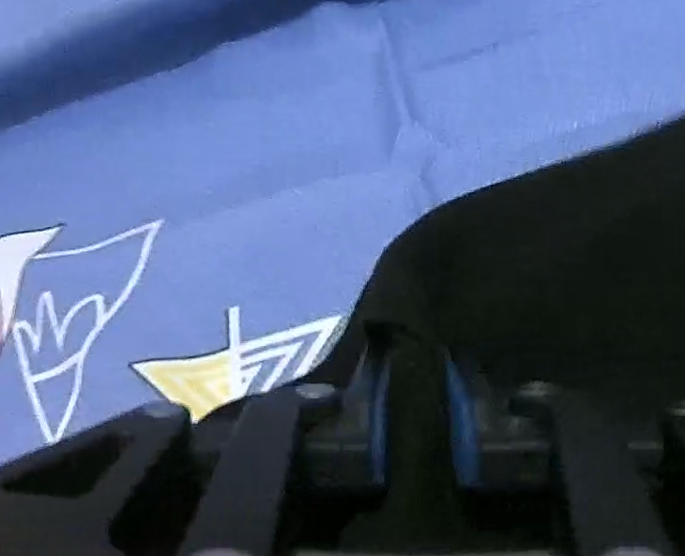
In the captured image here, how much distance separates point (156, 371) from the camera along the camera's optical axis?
21.2cm

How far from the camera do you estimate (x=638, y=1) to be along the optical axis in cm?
22.6

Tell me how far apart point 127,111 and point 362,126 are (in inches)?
4.94

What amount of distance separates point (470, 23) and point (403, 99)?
0.045 m

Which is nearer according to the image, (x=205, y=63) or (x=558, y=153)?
(x=558, y=153)

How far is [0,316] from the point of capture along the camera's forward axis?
0.256 m

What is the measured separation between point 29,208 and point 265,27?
0.134 meters

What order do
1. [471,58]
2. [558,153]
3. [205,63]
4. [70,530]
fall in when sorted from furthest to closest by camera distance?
[205,63]
[471,58]
[558,153]
[70,530]

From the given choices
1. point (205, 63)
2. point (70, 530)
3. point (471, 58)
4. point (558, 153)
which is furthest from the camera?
point (205, 63)

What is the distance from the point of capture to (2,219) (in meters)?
0.294

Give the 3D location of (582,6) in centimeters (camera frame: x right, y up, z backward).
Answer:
(8.9, 10.1, -23.5)

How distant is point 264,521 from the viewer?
2.71 inches

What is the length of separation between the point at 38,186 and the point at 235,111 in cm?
10.4

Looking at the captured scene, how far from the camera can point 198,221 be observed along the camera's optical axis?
242 mm

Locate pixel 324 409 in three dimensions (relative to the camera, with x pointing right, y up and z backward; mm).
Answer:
(-3, -19, -100)

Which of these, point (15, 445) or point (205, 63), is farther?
point (205, 63)

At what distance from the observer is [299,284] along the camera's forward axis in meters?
0.210

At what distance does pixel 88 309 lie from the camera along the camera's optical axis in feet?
0.782

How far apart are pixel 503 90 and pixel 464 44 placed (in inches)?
1.27

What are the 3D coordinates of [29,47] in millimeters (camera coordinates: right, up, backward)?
(-165, 113, -322)

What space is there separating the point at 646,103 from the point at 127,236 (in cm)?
18.8

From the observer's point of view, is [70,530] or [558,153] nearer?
[70,530]

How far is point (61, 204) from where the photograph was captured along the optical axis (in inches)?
11.08
